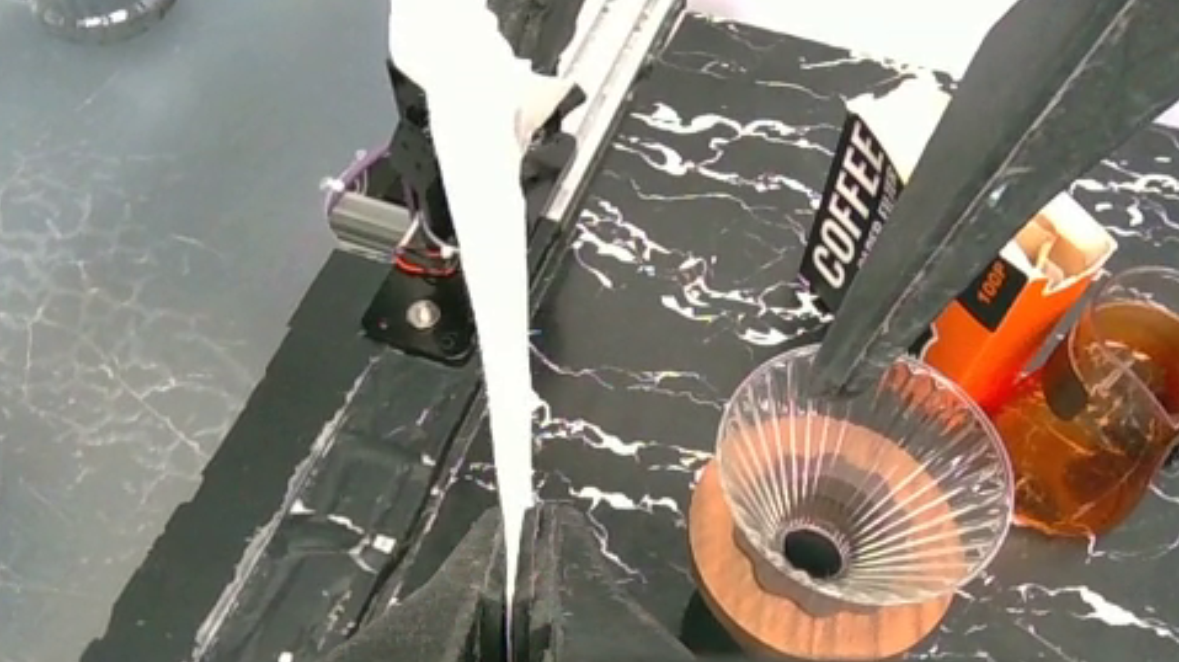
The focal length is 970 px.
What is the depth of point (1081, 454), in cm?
46.2
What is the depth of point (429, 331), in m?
0.577
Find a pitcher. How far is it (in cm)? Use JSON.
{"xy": [1160, 345], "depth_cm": 46.0}
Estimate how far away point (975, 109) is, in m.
0.139
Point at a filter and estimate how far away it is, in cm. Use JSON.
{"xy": [865, 498], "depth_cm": 36.6}
